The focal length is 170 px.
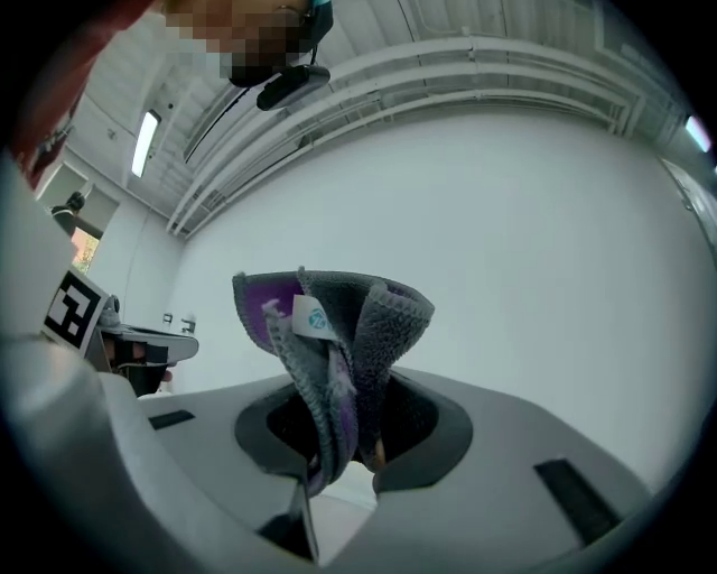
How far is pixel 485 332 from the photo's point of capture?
15.33 inches

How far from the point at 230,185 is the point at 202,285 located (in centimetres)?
109.9

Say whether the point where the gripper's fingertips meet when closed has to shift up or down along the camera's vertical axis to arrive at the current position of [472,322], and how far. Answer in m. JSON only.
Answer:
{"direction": "down", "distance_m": 0.053}

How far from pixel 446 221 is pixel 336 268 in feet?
1.487

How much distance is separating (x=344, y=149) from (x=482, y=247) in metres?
1.117

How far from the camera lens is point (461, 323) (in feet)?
1.397

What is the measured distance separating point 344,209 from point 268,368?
2.613 ft

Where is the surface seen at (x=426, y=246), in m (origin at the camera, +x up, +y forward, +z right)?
(0.132, 0.553, 0.235)

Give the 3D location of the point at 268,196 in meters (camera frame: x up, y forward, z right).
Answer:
(0.706, 1.180, -0.724)

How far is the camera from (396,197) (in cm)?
68.5

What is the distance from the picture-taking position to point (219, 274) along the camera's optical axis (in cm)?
108.1

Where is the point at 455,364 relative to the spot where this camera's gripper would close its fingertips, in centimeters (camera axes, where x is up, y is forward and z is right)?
(-16.2, 28.4, 26.6)

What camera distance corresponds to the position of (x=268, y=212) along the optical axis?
3.517ft

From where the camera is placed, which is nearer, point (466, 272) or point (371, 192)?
point (466, 272)

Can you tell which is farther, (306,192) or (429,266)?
(306,192)

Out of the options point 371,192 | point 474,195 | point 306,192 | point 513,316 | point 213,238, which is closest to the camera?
point 513,316

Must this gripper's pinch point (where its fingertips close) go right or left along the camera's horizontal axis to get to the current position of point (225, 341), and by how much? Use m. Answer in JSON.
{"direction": "left", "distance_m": 0.740}

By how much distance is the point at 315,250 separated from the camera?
751mm

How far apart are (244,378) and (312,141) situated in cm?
160.9

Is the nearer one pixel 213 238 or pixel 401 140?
pixel 401 140

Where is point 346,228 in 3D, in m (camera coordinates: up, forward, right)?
(0.250, 0.727, -0.051)

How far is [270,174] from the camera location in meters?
1.277

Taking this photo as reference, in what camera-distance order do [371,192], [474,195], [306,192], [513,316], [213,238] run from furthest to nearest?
[213,238]
[306,192]
[371,192]
[474,195]
[513,316]

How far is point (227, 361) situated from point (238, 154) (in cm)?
162.7

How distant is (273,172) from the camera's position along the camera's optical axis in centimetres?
126.4

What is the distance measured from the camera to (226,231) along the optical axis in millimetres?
1303

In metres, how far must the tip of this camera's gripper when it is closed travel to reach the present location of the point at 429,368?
0.407
